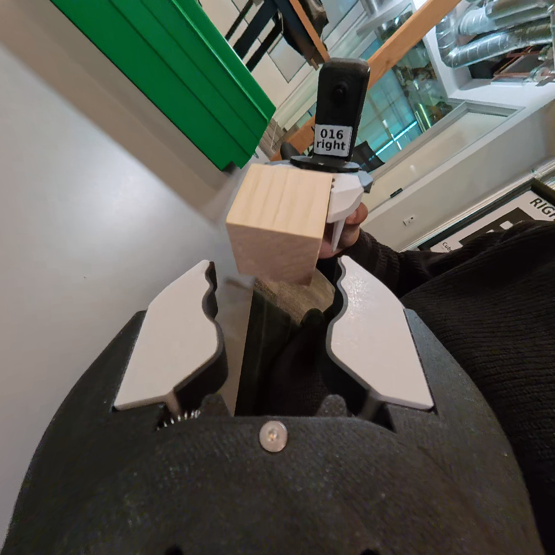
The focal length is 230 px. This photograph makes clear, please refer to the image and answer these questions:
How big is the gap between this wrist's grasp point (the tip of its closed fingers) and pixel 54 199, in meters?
0.150

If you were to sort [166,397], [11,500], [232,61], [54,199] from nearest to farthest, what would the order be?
1. [166,397]
2. [11,500]
3. [54,199]
4. [232,61]

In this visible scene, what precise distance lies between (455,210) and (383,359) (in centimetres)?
354.3

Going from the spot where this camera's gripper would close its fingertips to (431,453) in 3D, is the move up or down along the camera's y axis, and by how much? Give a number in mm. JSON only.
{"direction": "down", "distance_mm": 48}

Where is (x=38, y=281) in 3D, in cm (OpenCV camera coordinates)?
(-12.6, 0.2, 12.3)

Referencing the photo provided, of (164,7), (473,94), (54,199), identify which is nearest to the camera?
(54,199)

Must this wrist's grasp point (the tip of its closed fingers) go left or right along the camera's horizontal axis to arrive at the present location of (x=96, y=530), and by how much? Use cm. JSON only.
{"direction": "left", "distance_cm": 2.9}

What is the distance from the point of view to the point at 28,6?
8.93 inches

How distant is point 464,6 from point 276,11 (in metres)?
2.997

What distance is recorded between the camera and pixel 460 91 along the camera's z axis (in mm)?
3203

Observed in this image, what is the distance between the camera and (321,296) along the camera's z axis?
54.5 cm

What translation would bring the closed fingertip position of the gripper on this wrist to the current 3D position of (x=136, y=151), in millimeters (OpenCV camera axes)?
(-143, -119, 94)

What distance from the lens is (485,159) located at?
8.121 ft

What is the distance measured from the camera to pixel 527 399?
179 mm

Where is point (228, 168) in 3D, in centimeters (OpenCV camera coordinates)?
(-8.3, -18.4, 39.4)

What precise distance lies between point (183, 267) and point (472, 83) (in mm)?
4748

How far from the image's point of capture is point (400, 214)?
2.901 metres

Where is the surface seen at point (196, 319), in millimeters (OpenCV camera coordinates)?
(-29, 15, 85)

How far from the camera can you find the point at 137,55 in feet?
0.913

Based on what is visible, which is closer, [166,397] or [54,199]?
[166,397]

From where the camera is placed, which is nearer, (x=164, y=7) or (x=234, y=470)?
(x=234, y=470)

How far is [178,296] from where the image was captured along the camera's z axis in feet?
0.316

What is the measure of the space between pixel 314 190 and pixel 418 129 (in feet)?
18.941

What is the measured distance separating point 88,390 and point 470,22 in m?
4.320

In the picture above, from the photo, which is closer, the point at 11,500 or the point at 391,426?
the point at 391,426

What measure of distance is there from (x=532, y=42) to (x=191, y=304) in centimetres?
382.2

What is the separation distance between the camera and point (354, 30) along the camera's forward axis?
4.748m
